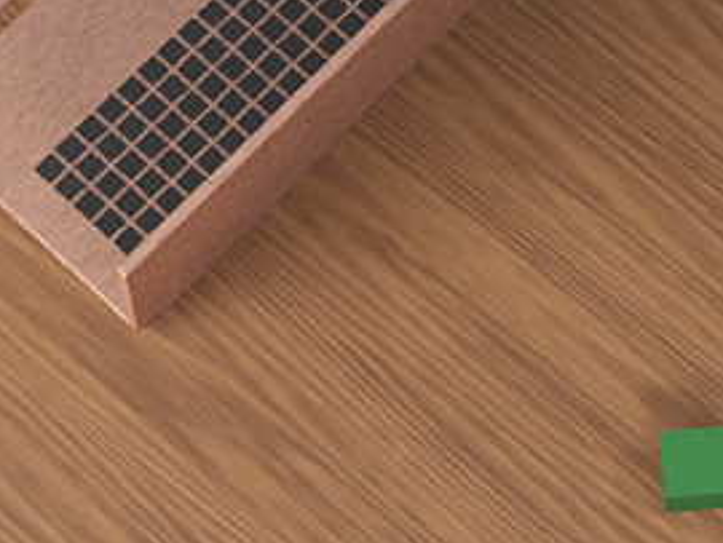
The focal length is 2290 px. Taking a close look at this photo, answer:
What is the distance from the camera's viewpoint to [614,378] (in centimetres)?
146.3

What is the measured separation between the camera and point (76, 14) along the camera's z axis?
1.57 m

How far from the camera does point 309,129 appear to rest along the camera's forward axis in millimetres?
1409

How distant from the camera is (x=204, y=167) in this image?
152.3 cm

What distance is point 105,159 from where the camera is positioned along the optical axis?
1.53 meters

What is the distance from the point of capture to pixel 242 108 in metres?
1.53

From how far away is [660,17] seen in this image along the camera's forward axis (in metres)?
1.54

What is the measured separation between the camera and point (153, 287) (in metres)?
1.40
